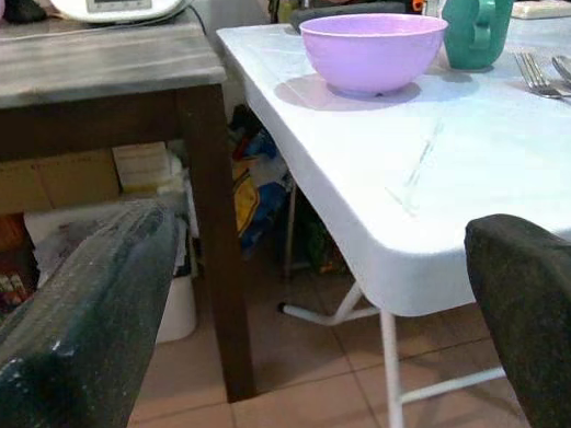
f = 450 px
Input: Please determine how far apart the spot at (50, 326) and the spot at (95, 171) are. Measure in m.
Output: About 1.100 meters.
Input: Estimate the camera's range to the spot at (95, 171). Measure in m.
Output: About 1.064 meters.
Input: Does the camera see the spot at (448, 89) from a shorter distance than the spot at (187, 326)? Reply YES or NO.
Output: YES.
